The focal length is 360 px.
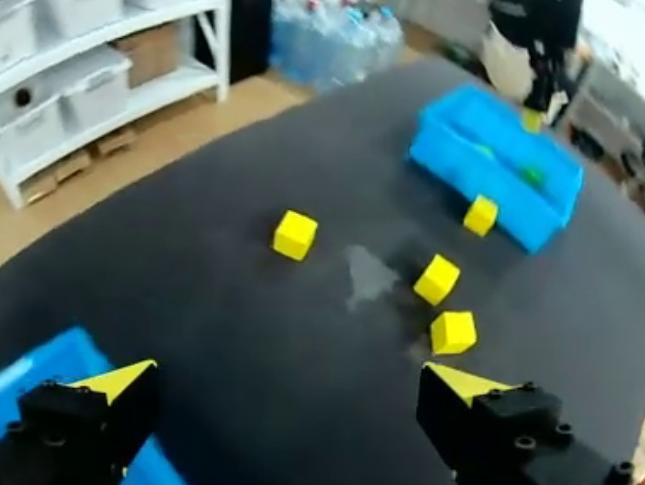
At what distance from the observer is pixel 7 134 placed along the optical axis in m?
0.899

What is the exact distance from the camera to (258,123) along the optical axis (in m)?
0.466

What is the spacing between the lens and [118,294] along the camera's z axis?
29.4 cm

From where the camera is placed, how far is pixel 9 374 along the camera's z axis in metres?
0.168

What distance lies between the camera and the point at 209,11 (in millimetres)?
1374

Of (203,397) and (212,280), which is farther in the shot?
(212,280)

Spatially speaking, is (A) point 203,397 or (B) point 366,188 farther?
(B) point 366,188

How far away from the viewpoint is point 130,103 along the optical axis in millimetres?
1323

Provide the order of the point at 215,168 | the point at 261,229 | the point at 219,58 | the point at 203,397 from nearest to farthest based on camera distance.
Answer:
the point at 203,397 → the point at 261,229 → the point at 215,168 → the point at 219,58

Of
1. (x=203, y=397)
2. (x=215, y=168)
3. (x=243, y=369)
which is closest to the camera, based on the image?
(x=203, y=397)

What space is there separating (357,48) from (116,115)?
44.90 inches

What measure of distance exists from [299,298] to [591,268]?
432mm

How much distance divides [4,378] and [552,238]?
625 mm

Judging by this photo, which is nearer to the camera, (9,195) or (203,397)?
(203,397)

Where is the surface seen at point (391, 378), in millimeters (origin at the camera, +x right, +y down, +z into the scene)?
(63, 119, 298)

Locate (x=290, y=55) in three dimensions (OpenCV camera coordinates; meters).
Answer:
(-0.152, -1.006, 1.746)

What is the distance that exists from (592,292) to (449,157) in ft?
0.932

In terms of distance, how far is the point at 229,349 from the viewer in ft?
0.947

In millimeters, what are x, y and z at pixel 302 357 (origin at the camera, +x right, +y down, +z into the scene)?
(-16, 98, 296)

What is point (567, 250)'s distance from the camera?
0.433 meters

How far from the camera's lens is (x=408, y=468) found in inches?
9.89

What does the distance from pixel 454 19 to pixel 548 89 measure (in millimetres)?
2651

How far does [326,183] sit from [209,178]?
13.8 centimetres
